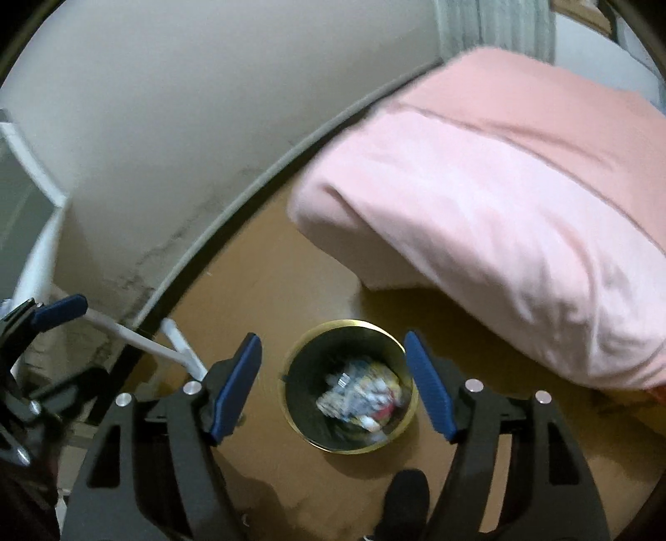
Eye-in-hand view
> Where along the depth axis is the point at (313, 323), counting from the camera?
Roughly 729 mm.
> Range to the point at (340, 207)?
Roughly 353 mm.
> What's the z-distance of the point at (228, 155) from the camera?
Roughly 819 mm.
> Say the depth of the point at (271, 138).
Roughly 931 mm.
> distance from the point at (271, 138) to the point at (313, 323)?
Roughly 756 mm.
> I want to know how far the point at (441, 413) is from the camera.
Roughly 68 mm.
